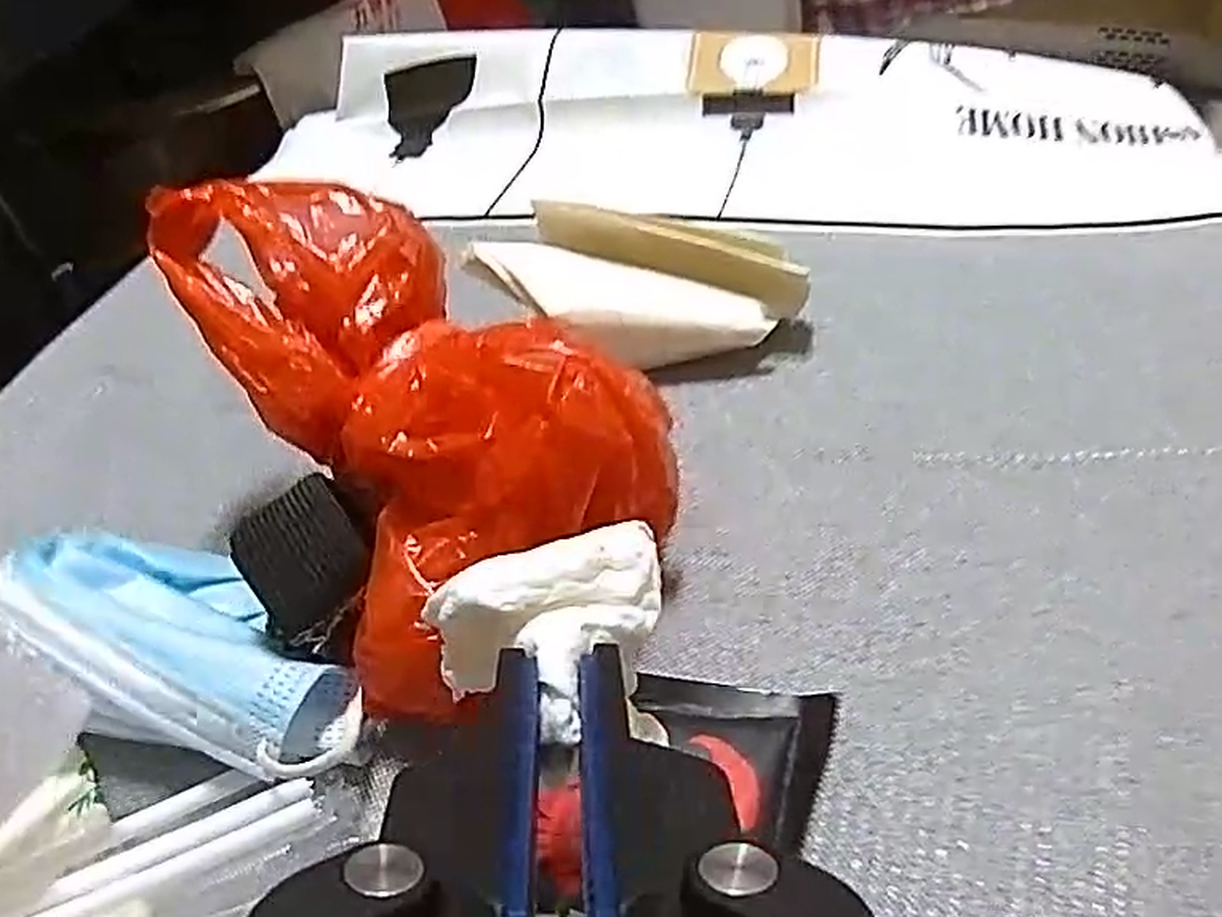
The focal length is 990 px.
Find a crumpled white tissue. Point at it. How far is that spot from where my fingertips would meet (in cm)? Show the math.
Where the fingertips would meet: pixel (562, 715), depth ≈ 12.9 cm
Crumpled white tissue: pixel (541, 604), depth ≈ 13.4 cm
Ahead = object depth − fingertip depth = 13.4 − 12.9 = 0.5 cm
Right of the fingertips ≈ -0.3 cm
Down from the fingertips ≈ -1.5 cm
Total distance = √(ahead² + right² + down²) = √(0.5² + (-0.3)² + (-1.5)²) = 1.6 cm
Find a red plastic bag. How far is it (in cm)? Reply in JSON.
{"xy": [506, 436], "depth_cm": 19.0}
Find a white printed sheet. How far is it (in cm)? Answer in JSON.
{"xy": [877, 130], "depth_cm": 37.3}
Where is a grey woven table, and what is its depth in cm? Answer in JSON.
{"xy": [1037, 514], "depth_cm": 21.7}
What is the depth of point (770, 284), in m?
0.283
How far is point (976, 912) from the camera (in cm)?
15.2
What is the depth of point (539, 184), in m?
0.409
